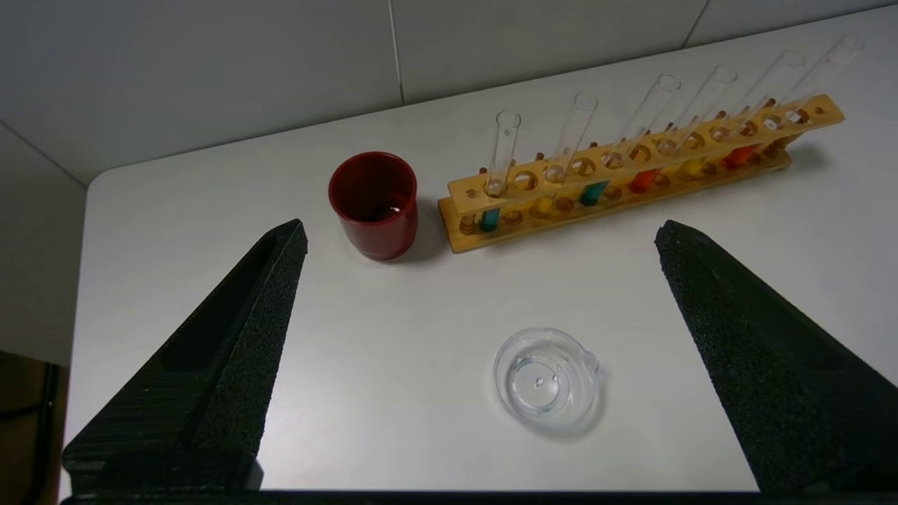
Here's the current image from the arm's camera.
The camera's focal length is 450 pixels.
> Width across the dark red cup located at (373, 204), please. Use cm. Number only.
8.2
